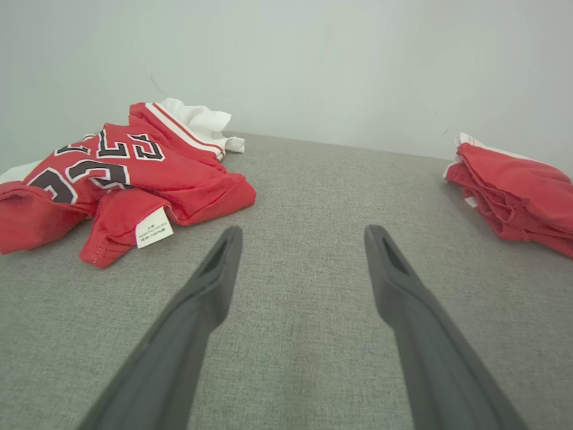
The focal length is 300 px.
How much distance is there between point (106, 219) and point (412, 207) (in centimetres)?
28.2

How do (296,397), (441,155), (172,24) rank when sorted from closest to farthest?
1. (296,397)
2. (172,24)
3. (441,155)

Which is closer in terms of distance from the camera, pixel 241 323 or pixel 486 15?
pixel 241 323

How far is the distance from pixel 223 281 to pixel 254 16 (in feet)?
1.879

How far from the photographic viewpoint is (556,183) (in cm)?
28.4

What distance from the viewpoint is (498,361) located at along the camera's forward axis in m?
0.186

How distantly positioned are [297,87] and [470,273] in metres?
0.466

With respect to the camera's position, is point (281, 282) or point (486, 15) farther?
point (486, 15)

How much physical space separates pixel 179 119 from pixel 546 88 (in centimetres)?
65.1

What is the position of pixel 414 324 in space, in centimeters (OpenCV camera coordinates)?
(3.0, 2.6, 6.8)

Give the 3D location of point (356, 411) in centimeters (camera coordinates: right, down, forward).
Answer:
(4.0, 11.2, 16.3)

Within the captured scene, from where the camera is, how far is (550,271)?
0.249m

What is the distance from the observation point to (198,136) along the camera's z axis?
403 mm

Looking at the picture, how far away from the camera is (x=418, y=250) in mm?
259

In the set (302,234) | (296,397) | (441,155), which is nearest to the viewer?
(296,397)

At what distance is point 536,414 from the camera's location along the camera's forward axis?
16.3cm

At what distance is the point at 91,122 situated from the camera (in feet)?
2.145

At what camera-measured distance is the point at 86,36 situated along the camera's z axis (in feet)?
1.863

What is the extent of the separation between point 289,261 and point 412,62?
19.27 inches

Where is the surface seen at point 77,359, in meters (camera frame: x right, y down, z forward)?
(-0.125, 0.087, 0.179)

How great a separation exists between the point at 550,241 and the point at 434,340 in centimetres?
29.3

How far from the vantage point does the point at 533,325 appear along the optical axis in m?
0.207

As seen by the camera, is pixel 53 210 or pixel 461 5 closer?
pixel 53 210
